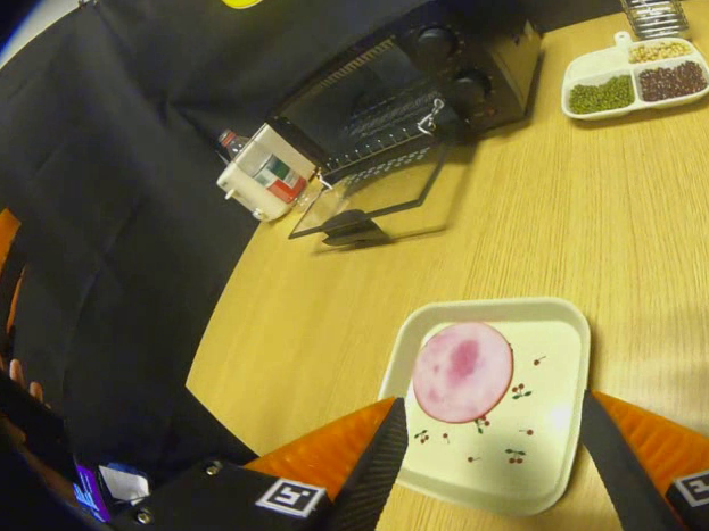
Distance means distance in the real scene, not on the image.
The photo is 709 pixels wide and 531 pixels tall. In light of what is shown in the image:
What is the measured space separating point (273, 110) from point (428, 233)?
1.028 feet

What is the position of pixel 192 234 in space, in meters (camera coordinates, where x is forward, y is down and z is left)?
(1.169, -0.106, 0.571)

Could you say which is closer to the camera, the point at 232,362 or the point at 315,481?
the point at 315,481

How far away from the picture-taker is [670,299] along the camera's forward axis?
0.146m

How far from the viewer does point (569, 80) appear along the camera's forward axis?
0.982 ft

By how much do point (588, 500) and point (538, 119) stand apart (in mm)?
398

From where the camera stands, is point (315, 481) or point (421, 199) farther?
point (421, 199)

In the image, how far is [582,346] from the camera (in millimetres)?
166

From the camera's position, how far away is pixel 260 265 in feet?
2.386

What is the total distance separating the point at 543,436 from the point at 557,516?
5.7cm

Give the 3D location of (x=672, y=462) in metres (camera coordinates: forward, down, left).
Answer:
(0.059, 0.068, -0.081)

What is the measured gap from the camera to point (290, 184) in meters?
0.700

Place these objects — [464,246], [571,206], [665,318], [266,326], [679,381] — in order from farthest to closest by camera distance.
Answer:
[266,326] → [464,246] → [571,206] → [665,318] → [679,381]

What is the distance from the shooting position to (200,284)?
1.133 metres

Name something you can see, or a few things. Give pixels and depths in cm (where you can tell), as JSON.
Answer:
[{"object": "plate", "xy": [494, 403], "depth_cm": 19.2}, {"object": "oven", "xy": [426, 79]}]

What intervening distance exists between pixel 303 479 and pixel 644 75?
0.427 m

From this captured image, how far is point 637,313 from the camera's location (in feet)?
0.522

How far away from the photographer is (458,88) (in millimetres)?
321
